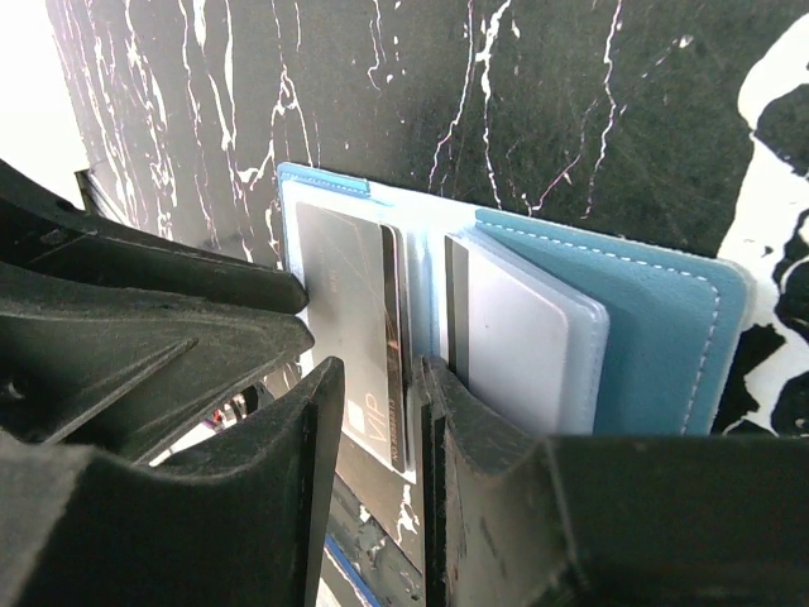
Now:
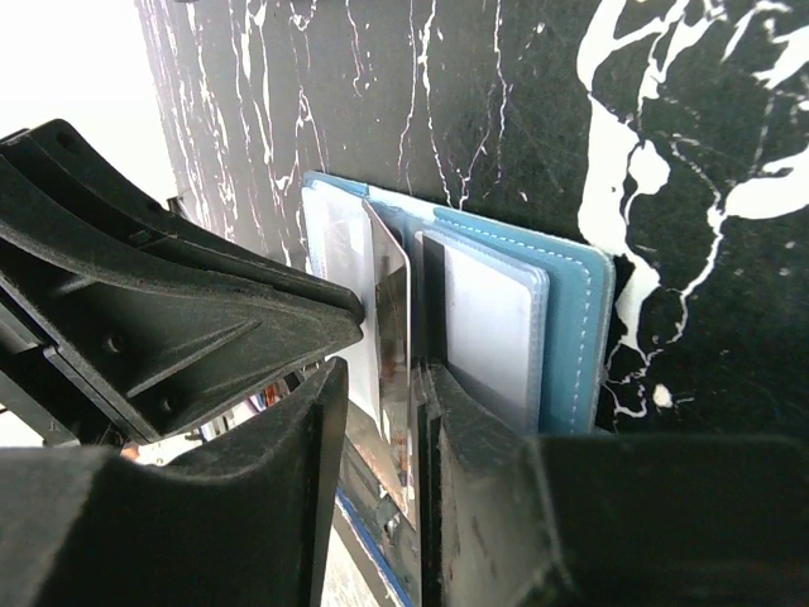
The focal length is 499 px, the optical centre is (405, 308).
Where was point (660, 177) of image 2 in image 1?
out of view
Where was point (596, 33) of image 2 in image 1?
[778, 59]
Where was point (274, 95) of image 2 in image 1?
[242, 72]
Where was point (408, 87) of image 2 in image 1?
[456, 89]
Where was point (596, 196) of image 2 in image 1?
[737, 251]
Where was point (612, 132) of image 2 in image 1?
[781, 183]
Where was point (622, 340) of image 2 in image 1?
[747, 416]
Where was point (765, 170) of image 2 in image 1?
out of view
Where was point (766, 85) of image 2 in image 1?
out of view
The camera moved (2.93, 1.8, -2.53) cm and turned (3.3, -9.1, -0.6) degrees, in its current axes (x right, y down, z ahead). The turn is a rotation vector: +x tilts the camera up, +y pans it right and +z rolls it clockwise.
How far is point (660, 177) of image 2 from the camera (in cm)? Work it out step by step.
Same point in image 1: out of view, so can't triangulate
Estimated depth: about 8.4 cm
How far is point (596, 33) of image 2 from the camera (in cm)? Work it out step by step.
Same point in image 1: (778, 59)
Lens distortion: small
Corrected for the turn = (778, 59) rotated by (-3.3, 9.1, 0.6) degrees = (908, 65)
Disparity in x = 908 - 596 = 312 px
Pixels from centre = 908 - 405 = 503 px
Depth = (focal length * move right - pixels from centre * move ahead) / disparity = (499 * 2.93 - 503 * (-2.53)) / 312 = (1462.07 - (-1272.59)) / 312 = 2734.66 / 312 = 8.8 cm
